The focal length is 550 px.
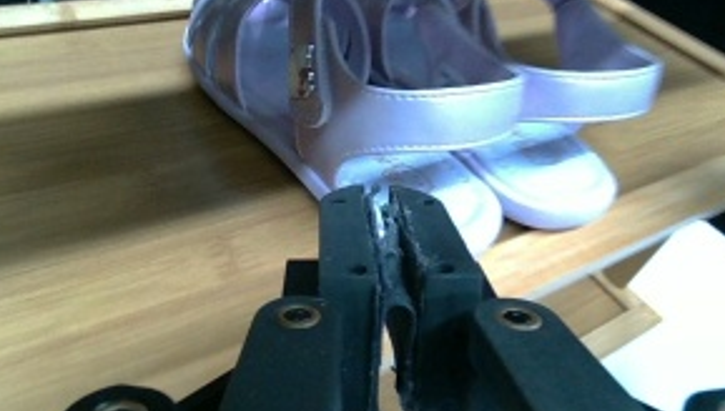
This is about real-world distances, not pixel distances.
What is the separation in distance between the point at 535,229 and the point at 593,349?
0.785 feet

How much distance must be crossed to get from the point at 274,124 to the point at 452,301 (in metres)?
0.14

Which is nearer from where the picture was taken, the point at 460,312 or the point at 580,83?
the point at 460,312

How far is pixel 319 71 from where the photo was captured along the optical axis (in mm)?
166

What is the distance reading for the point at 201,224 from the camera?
0.18 m

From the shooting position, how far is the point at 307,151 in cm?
18.3

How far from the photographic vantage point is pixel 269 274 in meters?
0.17

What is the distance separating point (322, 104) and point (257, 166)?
0.05m

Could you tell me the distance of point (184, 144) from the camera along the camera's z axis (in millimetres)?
207

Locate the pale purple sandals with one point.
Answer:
(390, 93)

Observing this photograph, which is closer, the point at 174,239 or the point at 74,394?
the point at 74,394

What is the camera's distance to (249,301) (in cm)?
16.2

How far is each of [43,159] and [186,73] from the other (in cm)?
7.7

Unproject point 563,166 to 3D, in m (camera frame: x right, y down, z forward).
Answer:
(0.075, -0.015, 0.208)

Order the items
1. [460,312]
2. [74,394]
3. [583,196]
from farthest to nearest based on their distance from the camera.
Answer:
[583,196] > [74,394] > [460,312]

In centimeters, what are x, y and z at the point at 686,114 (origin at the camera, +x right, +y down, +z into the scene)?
(17.0, -4.8, 29.6)

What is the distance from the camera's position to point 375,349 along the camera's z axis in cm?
7.7

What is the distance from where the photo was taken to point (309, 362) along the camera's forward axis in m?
0.06
